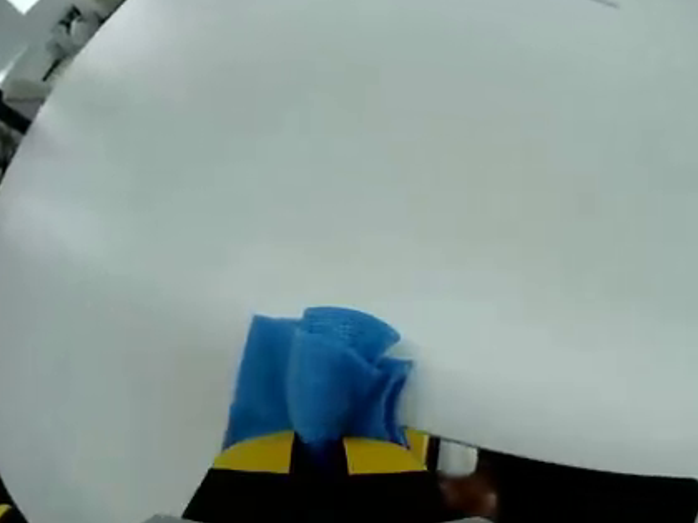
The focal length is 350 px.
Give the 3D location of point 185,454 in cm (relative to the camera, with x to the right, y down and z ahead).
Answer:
(-7.9, 9.6, 14.0)

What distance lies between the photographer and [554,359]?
0.400 feet

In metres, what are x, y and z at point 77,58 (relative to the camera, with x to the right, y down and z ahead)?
(-0.447, -0.364, 0.387)

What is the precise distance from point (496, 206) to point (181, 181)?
179 millimetres

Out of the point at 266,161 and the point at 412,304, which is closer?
the point at 412,304

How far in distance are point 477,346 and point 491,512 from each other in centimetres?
6.9

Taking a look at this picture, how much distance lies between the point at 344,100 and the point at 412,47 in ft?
0.21

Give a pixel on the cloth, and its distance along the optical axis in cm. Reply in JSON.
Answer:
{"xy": [314, 371], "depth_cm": 10.4}

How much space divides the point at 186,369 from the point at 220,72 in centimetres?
21.7

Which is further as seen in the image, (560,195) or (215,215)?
(215,215)

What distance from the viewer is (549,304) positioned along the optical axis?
129mm

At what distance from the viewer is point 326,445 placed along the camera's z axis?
0.321ft

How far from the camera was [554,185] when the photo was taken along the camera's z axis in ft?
0.47

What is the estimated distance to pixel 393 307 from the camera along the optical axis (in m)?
0.14

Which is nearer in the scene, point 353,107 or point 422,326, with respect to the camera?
point 422,326

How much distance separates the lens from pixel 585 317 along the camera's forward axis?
0.405 ft

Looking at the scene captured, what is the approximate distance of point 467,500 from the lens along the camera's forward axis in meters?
0.10

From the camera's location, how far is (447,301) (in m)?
0.14
